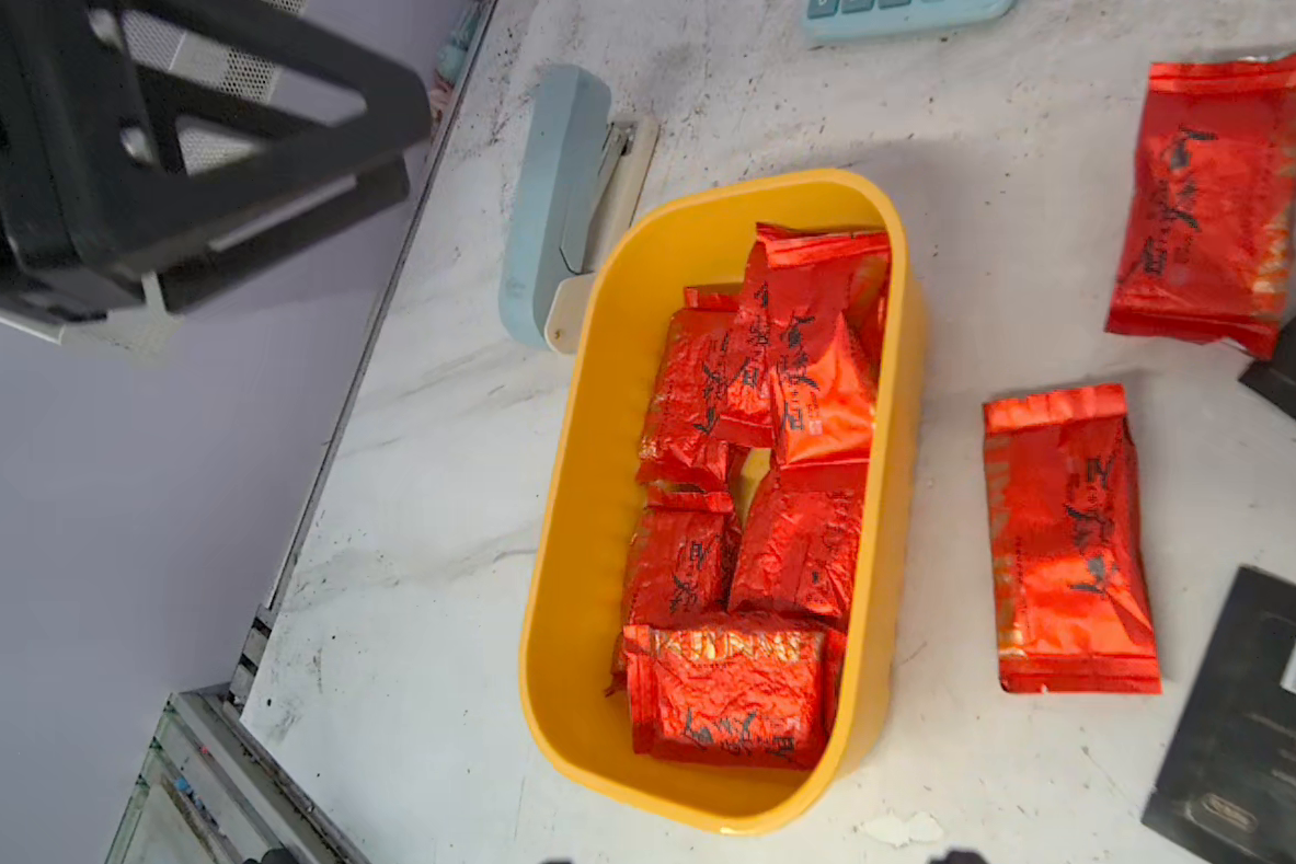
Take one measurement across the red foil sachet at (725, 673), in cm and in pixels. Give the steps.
True span ~ 5.7 cm
Edge pixels: (725, 617), (725, 764)
Span in the image = 764 - 617 = 147 px
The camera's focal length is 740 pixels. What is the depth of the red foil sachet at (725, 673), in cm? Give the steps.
Depth = focal length * true span / span in the image = 740 * 5.7 / 147 = 28.7 cm
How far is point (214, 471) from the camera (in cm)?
60.2
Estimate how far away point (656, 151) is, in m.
0.46
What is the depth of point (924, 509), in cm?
31.7
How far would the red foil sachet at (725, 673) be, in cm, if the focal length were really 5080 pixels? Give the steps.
Depth = focal length * true span / span in the image = 5080 * 5.7 / 147 = 197.0 cm
